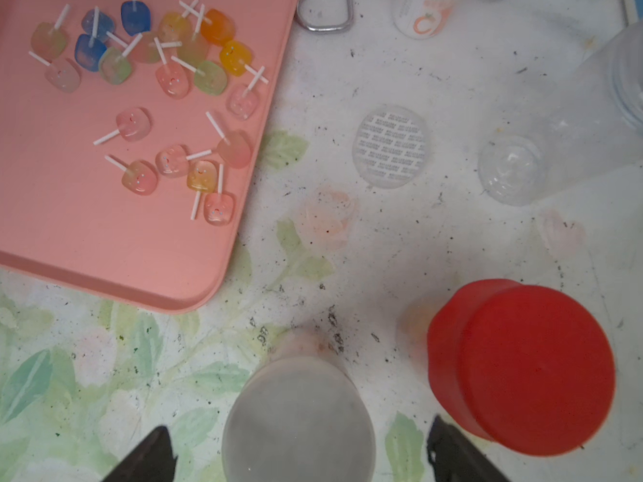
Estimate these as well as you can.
Question: If x were measured leftward from the right edge, which of the red lid and the image centre would have the higher x, the centre or the object?
Answer: The centre

Question: If the hand sits mid-frame, which side of it, right or left, has more room to spare because of the pink tray at column 28, row 205?
Answer: Right

